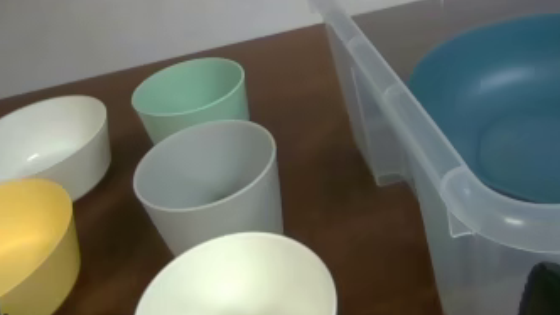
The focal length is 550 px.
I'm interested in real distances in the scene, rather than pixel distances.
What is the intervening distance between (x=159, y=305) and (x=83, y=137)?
28.6cm

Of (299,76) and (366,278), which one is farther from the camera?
(299,76)

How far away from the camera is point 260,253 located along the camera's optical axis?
0.241 meters

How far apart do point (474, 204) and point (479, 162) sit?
21.6 centimetres

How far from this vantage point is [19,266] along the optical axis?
37.8 centimetres

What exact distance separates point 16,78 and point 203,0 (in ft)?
0.771

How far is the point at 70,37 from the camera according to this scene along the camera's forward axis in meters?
0.595

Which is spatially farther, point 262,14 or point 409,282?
point 262,14

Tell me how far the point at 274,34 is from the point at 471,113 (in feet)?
0.983

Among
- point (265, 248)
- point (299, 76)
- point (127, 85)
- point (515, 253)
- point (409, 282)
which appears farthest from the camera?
point (127, 85)

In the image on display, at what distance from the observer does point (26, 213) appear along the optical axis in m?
0.386

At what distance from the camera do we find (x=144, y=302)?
0.218 meters

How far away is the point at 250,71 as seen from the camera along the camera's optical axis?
1.808 ft

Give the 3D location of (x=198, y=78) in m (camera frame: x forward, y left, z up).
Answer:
(0.393, 0.059, 0.058)

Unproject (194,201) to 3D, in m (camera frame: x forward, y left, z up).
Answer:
(0.334, 0.052, -0.026)

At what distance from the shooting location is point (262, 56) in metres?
0.576

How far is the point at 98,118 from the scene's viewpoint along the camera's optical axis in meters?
0.453

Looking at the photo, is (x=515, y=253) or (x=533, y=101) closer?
(x=515, y=253)

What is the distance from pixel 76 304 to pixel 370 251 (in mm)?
181

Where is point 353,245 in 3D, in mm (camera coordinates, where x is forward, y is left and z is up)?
(337, -44, -52)

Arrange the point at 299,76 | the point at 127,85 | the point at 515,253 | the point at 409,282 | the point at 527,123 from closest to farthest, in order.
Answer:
the point at 515,253
the point at 409,282
the point at 527,123
the point at 299,76
the point at 127,85

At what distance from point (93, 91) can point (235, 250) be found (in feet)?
1.349

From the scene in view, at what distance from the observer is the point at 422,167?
17.5 centimetres
